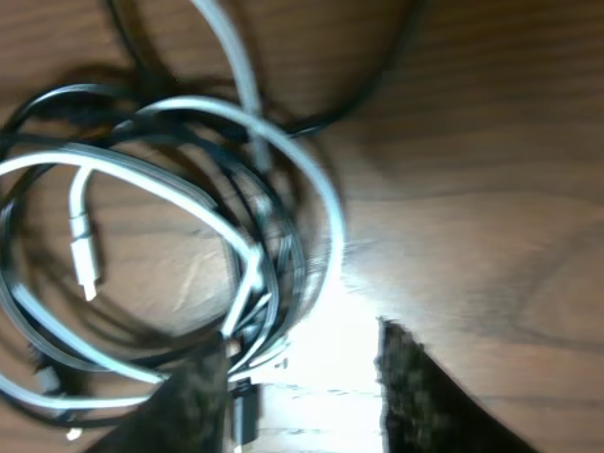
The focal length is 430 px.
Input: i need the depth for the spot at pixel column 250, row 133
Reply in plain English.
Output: The camera is separated from the spot at pixel column 250, row 133 by 13.8 centimeters.
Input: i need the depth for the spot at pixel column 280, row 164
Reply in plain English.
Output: The camera is separated from the spot at pixel column 280, row 164 by 14.2 centimeters.
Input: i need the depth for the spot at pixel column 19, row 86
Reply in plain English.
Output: The camera is separated from the spot at pixel column 19, row 86 by 14.4 centimeters.
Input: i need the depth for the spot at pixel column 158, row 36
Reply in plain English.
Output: The camera is separated from the spot at pixel column 158, row 36 by 13.5 centimeters.
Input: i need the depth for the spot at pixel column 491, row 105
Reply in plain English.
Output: The camera is separated from the spot at pixel column 491, row 105 by 13.1 centimeters.
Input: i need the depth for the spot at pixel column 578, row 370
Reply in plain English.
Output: The camera is separated from the spot at pixel column 578, row 370 by 15.2 centimeters.
